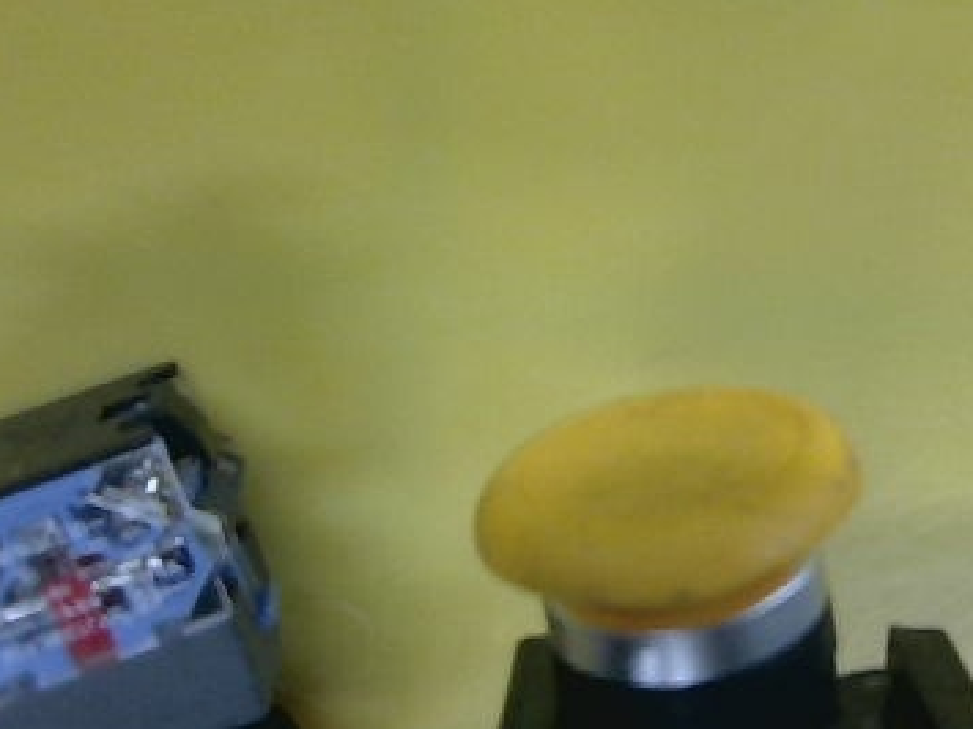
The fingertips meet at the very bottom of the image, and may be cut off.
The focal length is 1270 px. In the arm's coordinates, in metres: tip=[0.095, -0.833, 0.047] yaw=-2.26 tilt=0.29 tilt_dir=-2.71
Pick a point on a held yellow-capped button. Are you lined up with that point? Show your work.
Held yellow-capped button: pixel (672, 513)
Going straight down, the gripper lands at: (653, 582)
Gap right in the picture ~ -0.008 m
Gap up in the picture ~ 0.031 m
Picture right, in the arm's axes = (cos(yaw), sin(yaw)) = (cos(-2.26), sin(-2.26)) = (-0.636, -0.772)
Picture up, in the arm's axes = (-sin(yaw), cos(yaw)) = (0.772, -0.636)
Move = gap right * picture right + gap up * picture up = -0.008 * (-0.636, -0.772) + 0.031 * (0.772, -0.636) = (0.029, -0.014) m
New position = tip + move = (0.095, -0.833) + (0.029, -0.014) = (0.124, -0.847) m
Length of the move = sqrt(0.029**2 + (-0.014)**2) = 0.032 m
Lined up (within 0.02 m)? 0.032 >= 0.02, so no
